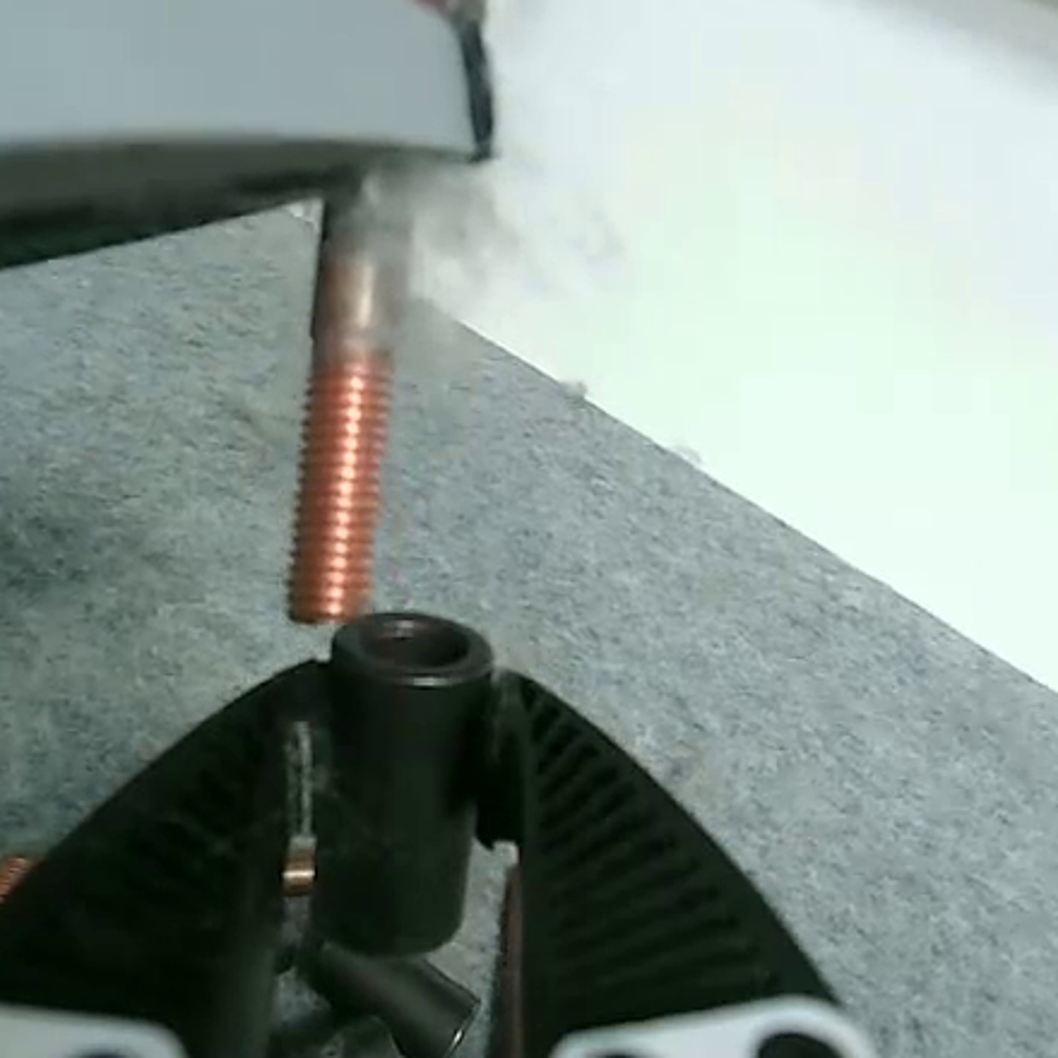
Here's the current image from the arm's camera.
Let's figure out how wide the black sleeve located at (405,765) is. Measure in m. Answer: 0.018 meters
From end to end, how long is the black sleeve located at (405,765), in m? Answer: 0.040 meters
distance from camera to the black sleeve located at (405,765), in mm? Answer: 119 millimeters
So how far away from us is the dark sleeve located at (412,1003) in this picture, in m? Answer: 0.220 meters
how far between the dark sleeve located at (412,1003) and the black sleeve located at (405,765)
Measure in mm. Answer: 124 millimeters
